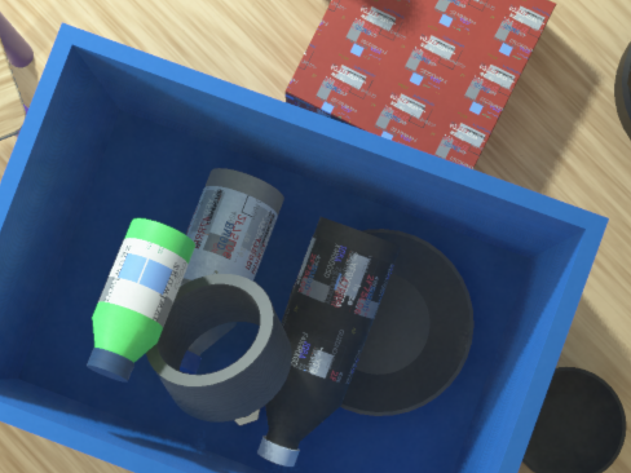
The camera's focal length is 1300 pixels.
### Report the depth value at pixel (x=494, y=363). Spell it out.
One hundred four centimetres.

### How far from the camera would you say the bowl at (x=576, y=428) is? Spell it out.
One hundred five centimetres.

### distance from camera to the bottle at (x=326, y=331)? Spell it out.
Ninety-six centimetres.

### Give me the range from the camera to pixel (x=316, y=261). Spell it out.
Ninety-seven centimetres.

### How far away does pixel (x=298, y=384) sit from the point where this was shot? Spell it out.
Ninety-six centimetres.

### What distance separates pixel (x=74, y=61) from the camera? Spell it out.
Eighty-eight centimetres.

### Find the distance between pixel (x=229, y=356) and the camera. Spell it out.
One hundred five centimetres.

